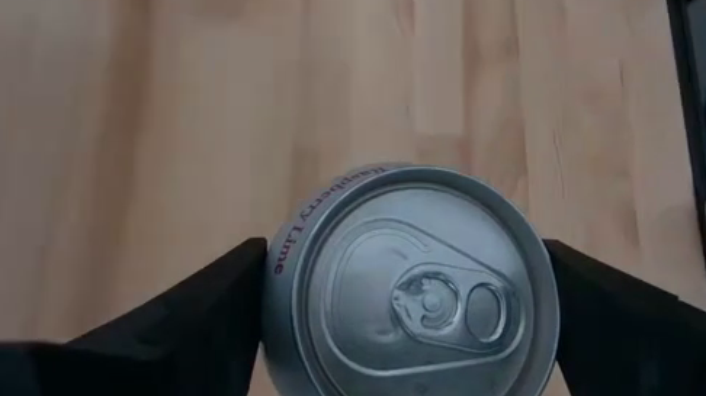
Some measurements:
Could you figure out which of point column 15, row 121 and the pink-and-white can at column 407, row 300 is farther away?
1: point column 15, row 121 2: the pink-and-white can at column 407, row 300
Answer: 1
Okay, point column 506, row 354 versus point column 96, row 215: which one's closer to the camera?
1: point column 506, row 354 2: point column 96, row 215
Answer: 1
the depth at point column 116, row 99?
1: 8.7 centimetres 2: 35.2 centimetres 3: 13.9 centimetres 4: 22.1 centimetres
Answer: 2
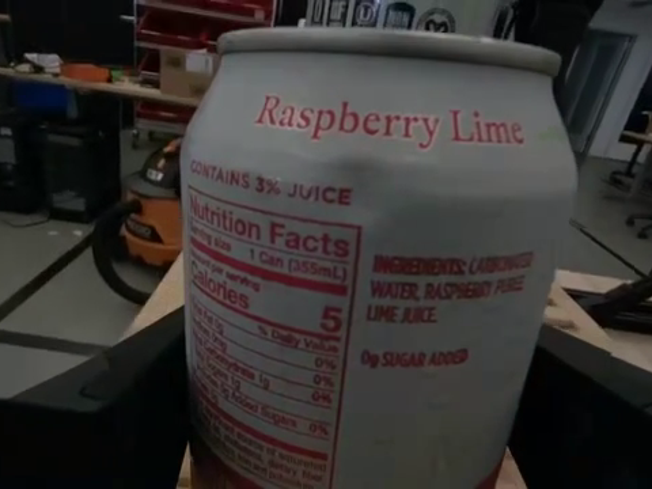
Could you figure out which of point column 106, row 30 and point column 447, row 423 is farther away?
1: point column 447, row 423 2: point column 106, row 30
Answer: 2
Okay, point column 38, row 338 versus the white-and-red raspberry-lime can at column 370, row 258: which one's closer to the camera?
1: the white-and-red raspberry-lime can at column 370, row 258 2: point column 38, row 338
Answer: 1
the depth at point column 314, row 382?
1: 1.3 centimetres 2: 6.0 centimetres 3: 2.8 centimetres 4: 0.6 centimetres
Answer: 2
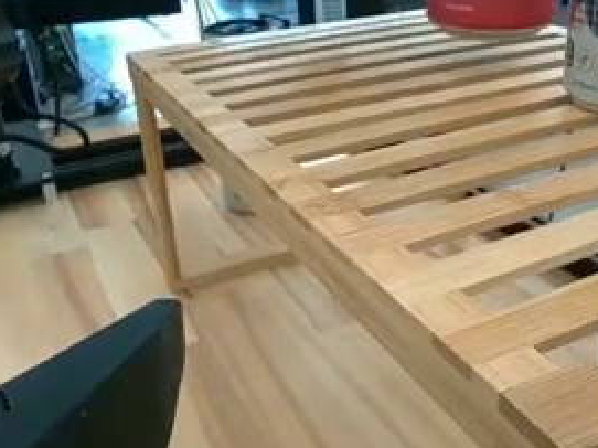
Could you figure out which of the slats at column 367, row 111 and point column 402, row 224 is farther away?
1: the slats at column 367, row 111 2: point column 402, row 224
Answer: 1
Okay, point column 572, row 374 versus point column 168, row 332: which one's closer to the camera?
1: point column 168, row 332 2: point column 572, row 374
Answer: 1
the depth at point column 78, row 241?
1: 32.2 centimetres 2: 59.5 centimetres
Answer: 2
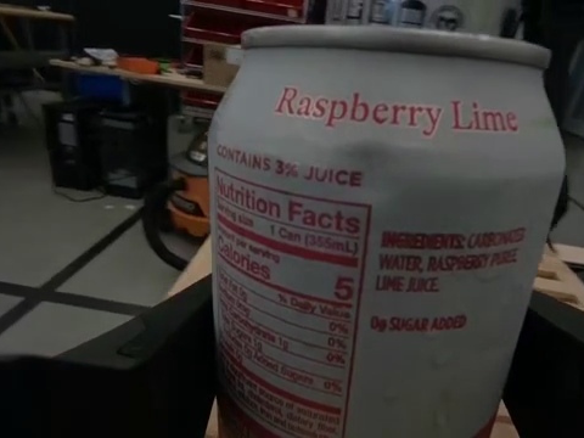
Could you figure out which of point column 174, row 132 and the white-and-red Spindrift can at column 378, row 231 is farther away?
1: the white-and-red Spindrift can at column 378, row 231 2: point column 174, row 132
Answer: 2
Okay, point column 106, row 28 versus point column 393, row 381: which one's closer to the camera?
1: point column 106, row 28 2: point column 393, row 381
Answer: 2
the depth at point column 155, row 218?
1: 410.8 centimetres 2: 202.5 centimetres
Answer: 2
